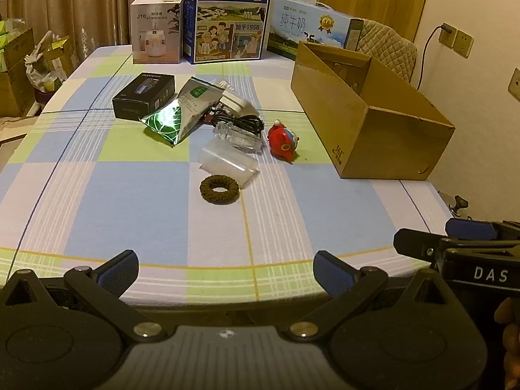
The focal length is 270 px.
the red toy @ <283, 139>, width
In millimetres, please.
That'd be about 49mm.

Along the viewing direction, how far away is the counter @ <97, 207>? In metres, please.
About 0.32m from the camera.

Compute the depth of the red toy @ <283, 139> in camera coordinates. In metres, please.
It's roughly 0.40m from the lens.

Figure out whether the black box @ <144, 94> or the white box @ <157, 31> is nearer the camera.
The black box is the nearer one.

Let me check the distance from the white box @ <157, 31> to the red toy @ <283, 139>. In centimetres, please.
Best guess: 48cm.

